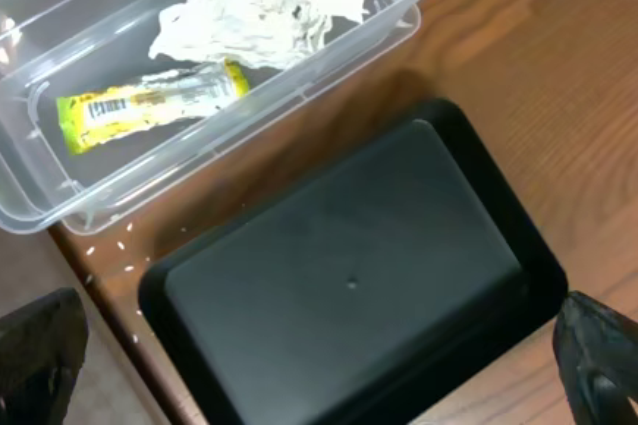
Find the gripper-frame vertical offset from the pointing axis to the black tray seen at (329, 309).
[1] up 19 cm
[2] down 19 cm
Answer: [2]
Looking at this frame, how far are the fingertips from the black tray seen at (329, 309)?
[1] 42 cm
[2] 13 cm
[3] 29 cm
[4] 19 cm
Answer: [3]
